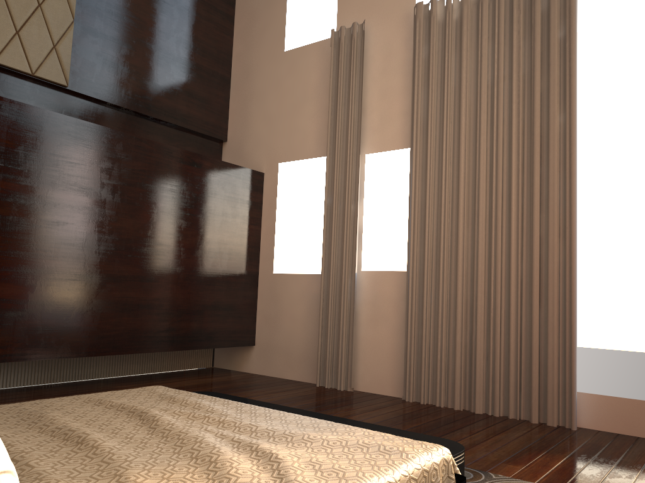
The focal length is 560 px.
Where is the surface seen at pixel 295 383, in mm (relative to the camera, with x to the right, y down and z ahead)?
(-246, 1307, 5140)

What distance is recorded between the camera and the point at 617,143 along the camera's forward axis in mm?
4406

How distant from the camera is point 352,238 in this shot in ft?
16.4

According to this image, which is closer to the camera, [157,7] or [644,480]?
[644,480]

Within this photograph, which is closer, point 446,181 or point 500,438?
point 500,438

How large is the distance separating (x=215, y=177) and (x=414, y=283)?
2135 millimetres

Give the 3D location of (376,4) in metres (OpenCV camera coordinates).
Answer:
(0.50, -2.21, 5.18)

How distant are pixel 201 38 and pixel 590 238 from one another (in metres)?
4.31

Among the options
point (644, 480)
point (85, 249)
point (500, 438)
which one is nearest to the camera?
point (644, 480)

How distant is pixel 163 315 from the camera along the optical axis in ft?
15.7

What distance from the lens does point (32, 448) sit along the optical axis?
1.45 m

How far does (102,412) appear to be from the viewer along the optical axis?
1959mm

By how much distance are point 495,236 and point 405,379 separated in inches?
53.5

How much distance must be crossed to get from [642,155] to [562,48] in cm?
105

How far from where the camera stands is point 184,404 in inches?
83.6

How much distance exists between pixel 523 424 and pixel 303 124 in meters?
3.36

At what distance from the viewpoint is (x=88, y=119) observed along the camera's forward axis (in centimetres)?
498

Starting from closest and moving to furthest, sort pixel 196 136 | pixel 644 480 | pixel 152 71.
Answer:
pixel 644 480, pixel 152 71, pixel 196 136

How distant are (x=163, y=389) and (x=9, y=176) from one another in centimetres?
226

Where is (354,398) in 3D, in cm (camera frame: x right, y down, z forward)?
(26, 127, 451)

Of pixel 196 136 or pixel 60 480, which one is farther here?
pixel 196 136

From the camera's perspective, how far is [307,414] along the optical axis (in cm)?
231

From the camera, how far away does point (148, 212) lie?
4683 mm
